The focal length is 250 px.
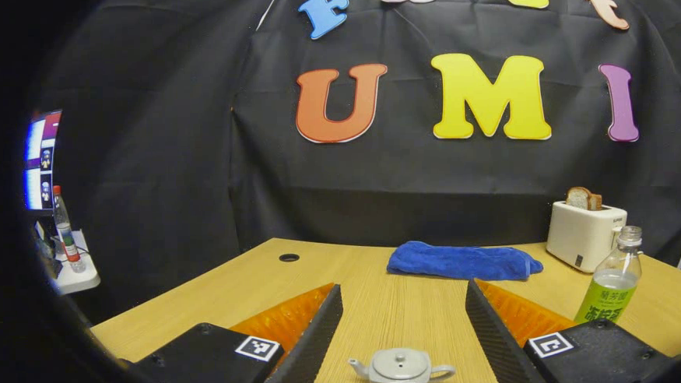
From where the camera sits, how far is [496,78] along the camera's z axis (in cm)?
52.7

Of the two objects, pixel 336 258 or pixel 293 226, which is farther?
pixel 293 226

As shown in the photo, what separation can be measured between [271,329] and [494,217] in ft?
2.090

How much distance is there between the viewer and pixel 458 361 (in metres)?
0.213

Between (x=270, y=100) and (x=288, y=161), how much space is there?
0.267 metres

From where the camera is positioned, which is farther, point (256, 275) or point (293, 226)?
point (293, 226)

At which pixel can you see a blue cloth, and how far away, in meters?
[454,261], 0.475 meters

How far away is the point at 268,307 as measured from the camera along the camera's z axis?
1.261ft

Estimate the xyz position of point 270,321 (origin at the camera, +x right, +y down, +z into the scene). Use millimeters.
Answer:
(-39, 72, 106)

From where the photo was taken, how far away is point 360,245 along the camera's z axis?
0.720 m

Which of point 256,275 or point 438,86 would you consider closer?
point 256,275

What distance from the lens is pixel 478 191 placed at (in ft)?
1.863

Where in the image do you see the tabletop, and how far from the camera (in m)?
(386, 304), 0.386 m

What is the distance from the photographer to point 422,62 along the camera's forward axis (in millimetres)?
622

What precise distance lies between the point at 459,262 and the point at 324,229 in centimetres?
41.6

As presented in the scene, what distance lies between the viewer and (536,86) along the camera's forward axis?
0.475 meters

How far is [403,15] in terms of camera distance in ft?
2.090

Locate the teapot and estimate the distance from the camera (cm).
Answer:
[401,371], 16.2 cm

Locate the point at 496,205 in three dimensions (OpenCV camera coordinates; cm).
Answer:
(40.0, 4.3, 55.3)

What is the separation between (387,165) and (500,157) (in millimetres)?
308
